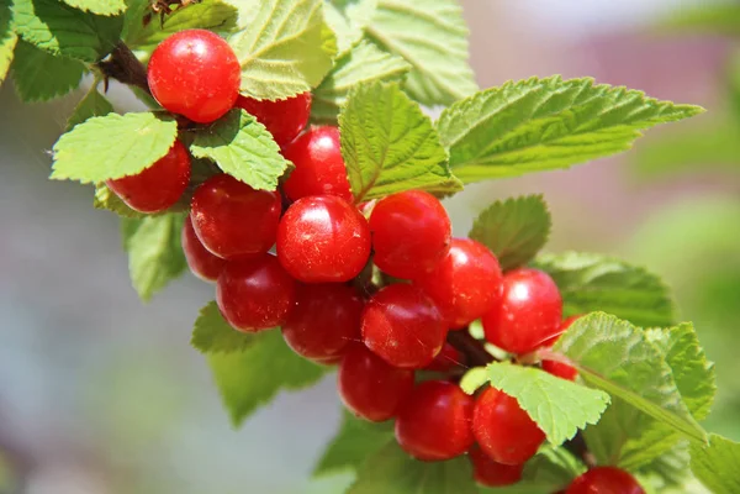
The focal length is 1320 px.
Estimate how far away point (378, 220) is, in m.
0.170
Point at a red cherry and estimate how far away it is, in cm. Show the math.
Location: (195, 75)
Opposite edges: (157, 47), (233, 103)
Size in the image = sqrt((233 - 157)^2 + (103 - 47)^2) = 94 px
Actual size ≈ 1.2 cm
Depth = focal length * actual size / size in the image = 1320 * 1.2 / 94 = 16.9 cm
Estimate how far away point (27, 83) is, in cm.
17.9
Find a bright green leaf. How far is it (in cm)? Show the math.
Location: (546, 126)
Opposite edges: (443, 141), (697, 106)
Size in the image = sqrt((697 - 443)^2 + (141 - 106)^2) = 256 px
Actual size ≈ 3.4 cm
Depth = focal length * actual size / size in the image = 1320 * 3.4 / 256 = 17.5 cm
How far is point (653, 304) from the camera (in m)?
0.200
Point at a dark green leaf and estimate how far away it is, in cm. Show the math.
Location: (513, 229)
Opposite edges: (481, 242), (549, 214)
Size in the image = sqrt((549 - 481)^2 + (242 - 214)^2) = 74 px
Actual size ≈ 1.1 cm
Depth = focal length * actual size / size in the image = 1320 * 1.1 / 74 = 19.6 cm
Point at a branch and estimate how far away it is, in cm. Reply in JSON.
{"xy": [125, 68], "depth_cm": 17.0}
